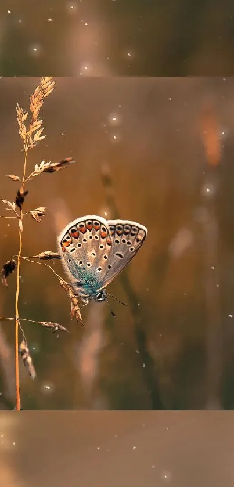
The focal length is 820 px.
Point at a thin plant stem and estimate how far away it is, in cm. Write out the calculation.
Location: (17, 296)
Endpoints: (17, 410), (27, 140)
Apparent size = √((27 − 17)² + (410 − 140)²) = 270 px
Actual size ≈ 5.2 cm
Distance from the camera = focal length × actual size / apparent size = 820 × 5.2 / 270 = 15.8 cm
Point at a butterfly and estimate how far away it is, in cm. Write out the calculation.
Location: (98, 253)
Endpoints: (71, 283), (127, 220)
Apparent size = √((127 − 71)² + (283 − 220)²) = 84 px
Actual size ≈ 1.6 cm
Distance from the camera = focal length × actual size / apparent size = 820 × 1.6 / 84 = 15.6 cm
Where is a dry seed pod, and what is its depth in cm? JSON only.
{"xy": [27, 359], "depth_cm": 15.7}
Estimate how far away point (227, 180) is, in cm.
15.9
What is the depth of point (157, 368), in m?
0.158
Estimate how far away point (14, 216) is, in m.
0.158
